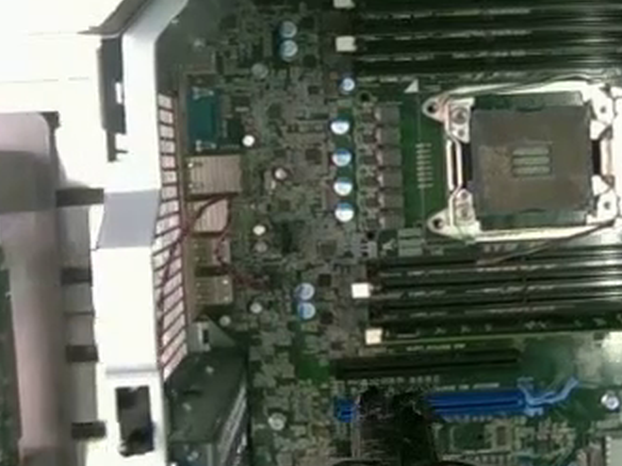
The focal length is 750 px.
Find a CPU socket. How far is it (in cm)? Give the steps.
Position in the image: (538, 153)
Edges: (592, 83), (603, 228)
Span in pixels = sqrt((603 - 592)^2 + (228 - 83)^2) = 145 px
Physical span ≈ 7.0 cm
Distance = focal length * physical span / span in pixels = 750 * 7.0 / 145 = 36.2 cm
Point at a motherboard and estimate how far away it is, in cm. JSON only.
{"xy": [513, 199], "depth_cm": 35.9}
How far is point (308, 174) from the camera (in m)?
0.358
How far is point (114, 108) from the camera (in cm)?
22.3
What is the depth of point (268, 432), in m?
0.363
